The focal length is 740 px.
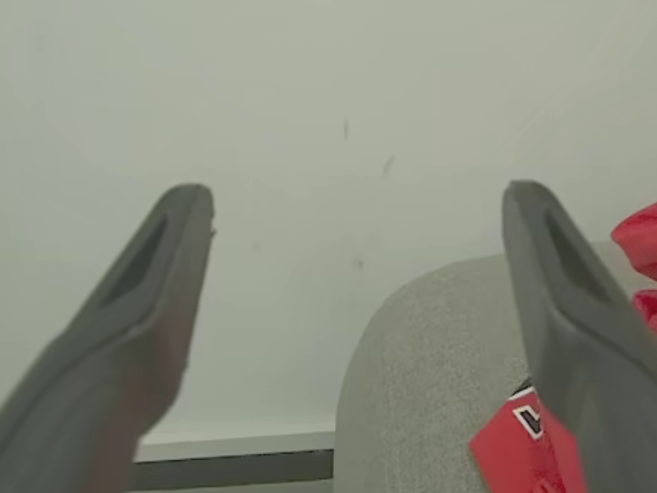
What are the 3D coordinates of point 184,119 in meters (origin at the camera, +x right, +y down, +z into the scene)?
(-0.119, -0.106, 0.608)

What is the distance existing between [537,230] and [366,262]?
566mm

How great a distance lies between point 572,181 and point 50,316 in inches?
19.31

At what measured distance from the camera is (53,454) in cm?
7.1

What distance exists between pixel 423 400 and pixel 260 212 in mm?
295

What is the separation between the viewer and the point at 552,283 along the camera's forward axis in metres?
0.088

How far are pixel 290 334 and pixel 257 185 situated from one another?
0.155m

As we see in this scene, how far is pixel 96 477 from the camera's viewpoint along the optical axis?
2.94 inches

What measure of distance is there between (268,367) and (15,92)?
332 mm

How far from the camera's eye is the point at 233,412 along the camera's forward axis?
0.756m

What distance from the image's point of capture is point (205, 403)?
0.752m

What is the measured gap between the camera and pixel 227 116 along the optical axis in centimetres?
60.5

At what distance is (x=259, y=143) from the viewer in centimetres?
61.5

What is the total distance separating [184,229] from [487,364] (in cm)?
32.3

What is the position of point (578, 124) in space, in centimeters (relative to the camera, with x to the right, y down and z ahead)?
(20.3, -10.1, 58.7)

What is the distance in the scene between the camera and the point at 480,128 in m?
0.595

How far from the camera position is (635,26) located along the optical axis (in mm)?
546

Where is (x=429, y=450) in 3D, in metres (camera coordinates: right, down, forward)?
(0.049, 0.099, 0.366)
